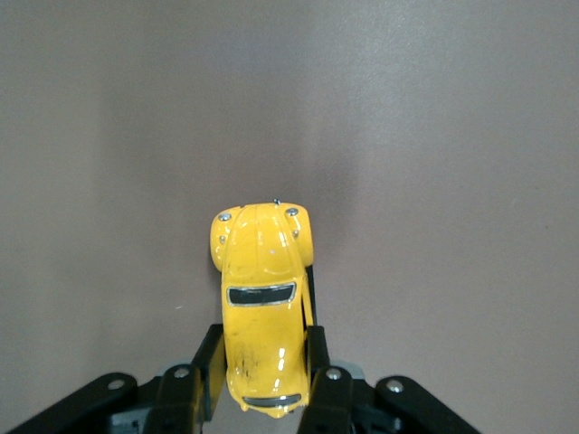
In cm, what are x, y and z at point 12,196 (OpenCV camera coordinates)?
(-15.2, -1.2, 18.8)

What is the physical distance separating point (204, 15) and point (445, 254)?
18.0 cm

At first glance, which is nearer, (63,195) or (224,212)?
(224,212)

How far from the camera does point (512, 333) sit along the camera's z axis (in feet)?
0.637

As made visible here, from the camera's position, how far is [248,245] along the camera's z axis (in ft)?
0.487

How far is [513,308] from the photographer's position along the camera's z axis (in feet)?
0.633

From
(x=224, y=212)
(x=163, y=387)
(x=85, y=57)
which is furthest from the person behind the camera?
(x=85, y=57)

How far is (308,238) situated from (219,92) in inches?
3.63

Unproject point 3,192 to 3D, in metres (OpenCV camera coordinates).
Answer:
(-0.157, -0.014, 0.188)

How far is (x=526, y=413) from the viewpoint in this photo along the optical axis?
0.648 ft

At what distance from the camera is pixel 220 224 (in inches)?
6.17

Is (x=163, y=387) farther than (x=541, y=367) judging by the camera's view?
No

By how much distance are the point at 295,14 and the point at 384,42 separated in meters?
0.049

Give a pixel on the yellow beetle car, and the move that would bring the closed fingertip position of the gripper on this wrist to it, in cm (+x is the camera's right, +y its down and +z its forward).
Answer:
(262, 308), offset (-0.1, -2.3, -2.1)

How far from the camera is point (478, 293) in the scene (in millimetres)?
192

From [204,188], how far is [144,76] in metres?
0.067

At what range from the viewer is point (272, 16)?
0.181m

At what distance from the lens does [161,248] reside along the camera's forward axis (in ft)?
0.625
